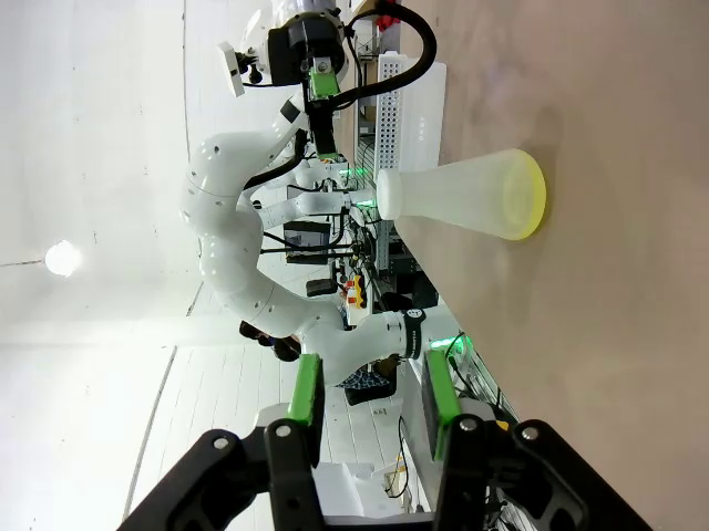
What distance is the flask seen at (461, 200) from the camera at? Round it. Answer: Depth: 36 centimeters.
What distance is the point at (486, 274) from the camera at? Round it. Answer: Depth: 55 centimeters.
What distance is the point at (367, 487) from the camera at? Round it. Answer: Depth: 119 centimeters.
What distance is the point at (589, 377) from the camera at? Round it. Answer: Depth: 33 centimeters.
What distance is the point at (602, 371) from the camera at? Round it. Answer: Depth: 31 centimeters.
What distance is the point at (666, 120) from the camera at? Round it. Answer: Depth: 22 centimeters.
